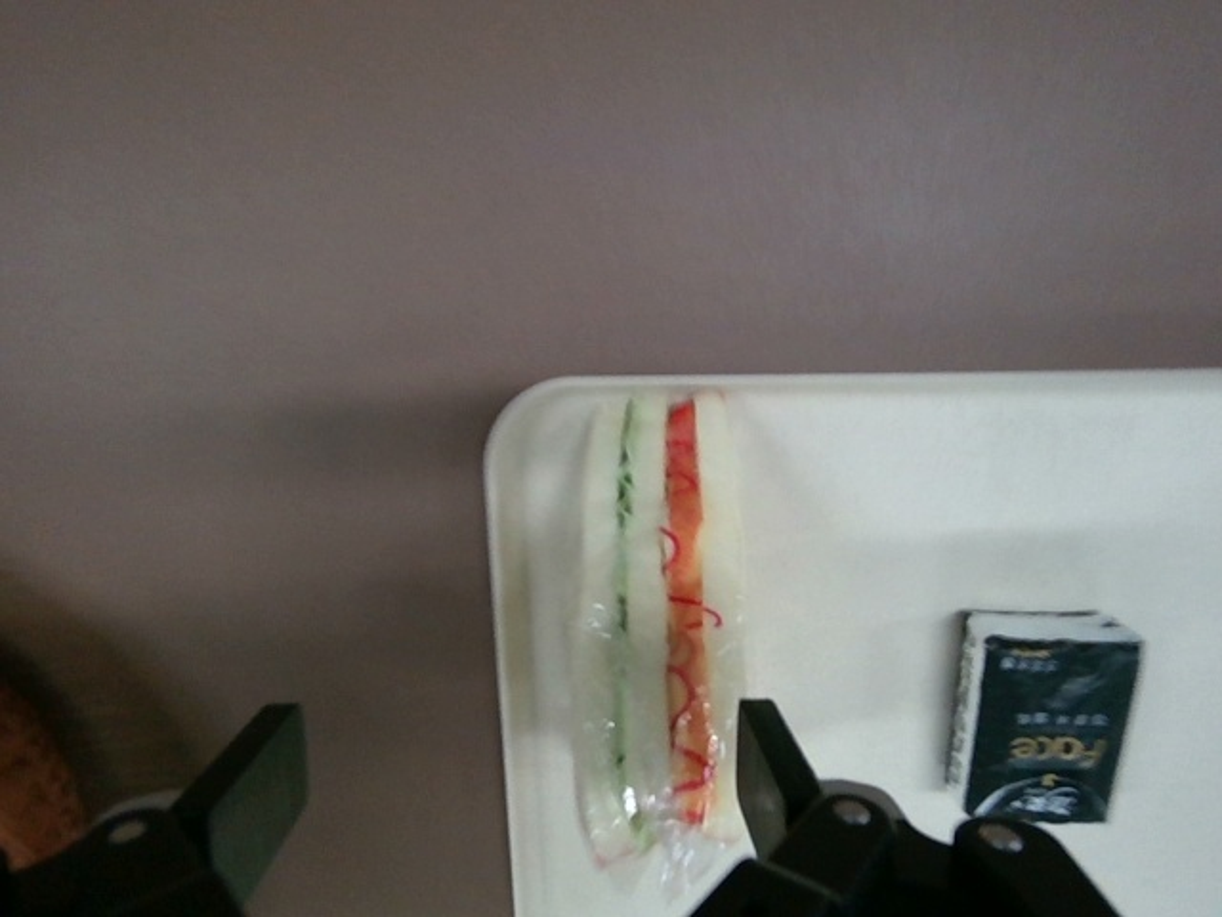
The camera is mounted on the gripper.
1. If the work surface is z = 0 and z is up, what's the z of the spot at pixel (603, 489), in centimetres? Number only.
3.0
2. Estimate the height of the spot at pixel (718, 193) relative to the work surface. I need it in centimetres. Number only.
0.0
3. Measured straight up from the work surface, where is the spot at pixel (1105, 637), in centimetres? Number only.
2.6
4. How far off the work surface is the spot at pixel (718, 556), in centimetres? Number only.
4.4
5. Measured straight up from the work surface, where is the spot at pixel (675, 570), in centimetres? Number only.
5.0
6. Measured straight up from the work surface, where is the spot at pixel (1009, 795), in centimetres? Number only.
3.3
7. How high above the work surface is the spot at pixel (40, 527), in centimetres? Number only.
0.0
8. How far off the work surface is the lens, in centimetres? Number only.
27.9
